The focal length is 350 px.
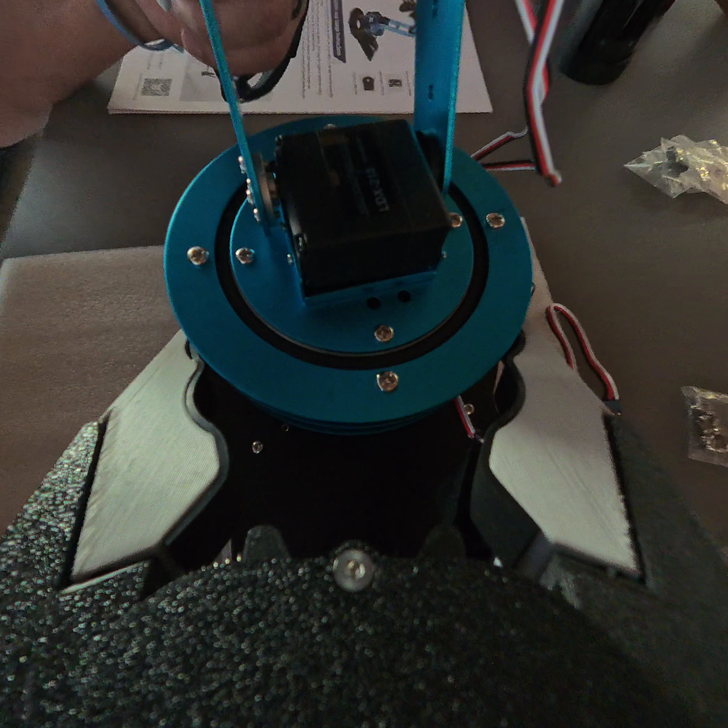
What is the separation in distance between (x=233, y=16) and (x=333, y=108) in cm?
12.7

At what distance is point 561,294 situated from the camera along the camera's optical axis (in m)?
0.211

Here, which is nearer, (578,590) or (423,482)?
(578,590)

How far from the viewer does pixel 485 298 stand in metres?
0.110

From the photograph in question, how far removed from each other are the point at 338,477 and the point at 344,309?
88mm

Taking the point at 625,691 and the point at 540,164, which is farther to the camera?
the point at 540,164

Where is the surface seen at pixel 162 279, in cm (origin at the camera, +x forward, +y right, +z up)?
(19.7, -11.6, 4.9)

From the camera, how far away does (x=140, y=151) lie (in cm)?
23.1

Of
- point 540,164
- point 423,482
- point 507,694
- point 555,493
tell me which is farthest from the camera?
point 423,482

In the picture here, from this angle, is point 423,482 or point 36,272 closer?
point 423,482

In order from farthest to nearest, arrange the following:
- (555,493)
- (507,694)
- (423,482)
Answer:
(423,482), (555,493), (507,694)

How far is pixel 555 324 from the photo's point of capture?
0.196 meters

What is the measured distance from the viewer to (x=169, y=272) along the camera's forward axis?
0.106 metres

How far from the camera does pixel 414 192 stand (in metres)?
0.091

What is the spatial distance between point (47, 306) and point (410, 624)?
0.237 meters

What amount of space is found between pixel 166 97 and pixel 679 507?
35.5cm

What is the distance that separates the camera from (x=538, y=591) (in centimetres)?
5.2

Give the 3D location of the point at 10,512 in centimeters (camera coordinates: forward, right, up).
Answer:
(15.6, -15.7, -6.5)

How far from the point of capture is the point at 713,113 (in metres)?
0.273

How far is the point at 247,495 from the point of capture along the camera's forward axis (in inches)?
6.16

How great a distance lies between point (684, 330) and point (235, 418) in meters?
0.256

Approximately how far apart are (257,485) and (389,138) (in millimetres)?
144

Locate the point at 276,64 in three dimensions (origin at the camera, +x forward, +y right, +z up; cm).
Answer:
(16.6, -4.4, 15.0)
